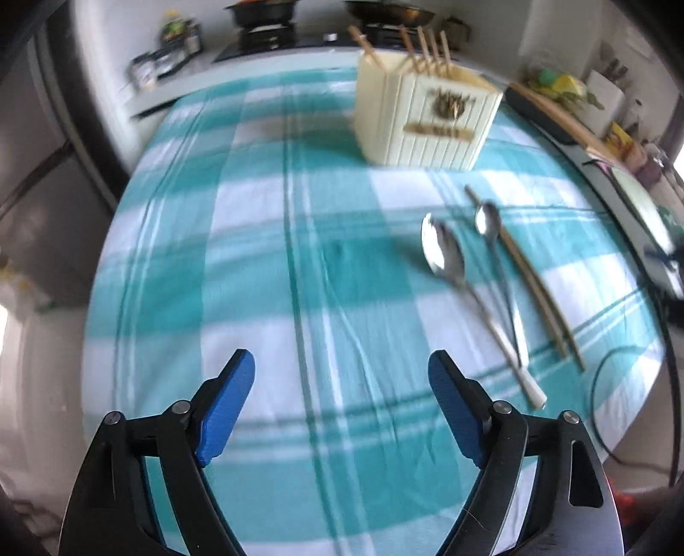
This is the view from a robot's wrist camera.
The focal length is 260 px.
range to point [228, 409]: 3.2 inches
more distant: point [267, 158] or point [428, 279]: point [267, 158]
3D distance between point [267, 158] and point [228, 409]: 12.1 inches
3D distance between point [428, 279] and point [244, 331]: 6.3 inches
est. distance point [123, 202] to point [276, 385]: 13.0 inches
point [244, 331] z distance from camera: 7.7 inches
